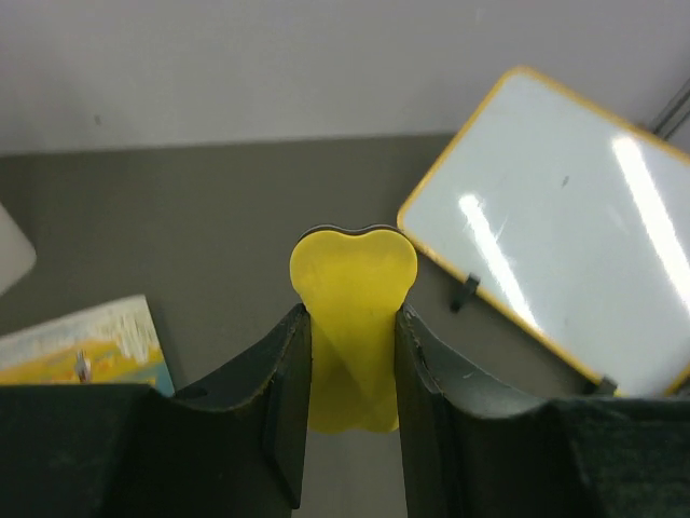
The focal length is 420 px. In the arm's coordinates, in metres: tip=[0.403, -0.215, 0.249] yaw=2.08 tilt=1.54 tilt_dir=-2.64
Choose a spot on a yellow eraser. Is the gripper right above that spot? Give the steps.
Yellow eraser: pixel (353, 275)
Where the gripper would land: (353, 313)
Gap right in the picture ≈ -0.004 m
Gap up in the picture ≈ 0.000 m
Picture right, in the arm's axes = (cos(yaw), sin(yaw)) = (cos(2.08), sin(2.08)) = (-0.487, 0.873)
Picture up, in the arm's axes = (-sin(yaw), cos(yaw)) = (-0.873, -0.487)
Move = gap right × picture right + gap up × picture up = -0.004 × (-0.487, 0.873) + 0.000 × (-0.873, -0.487) = (0.002, -0.003) m
Goal = tip + move = (0.403, -0.215) + (0.002, -0.003) = (0.405, -0.218) m
Distance to move = √(0.002² + (-0.003)²) = 0.004 m
Lined up (within 0.02 m)? 0.004 < 0.02, so yes
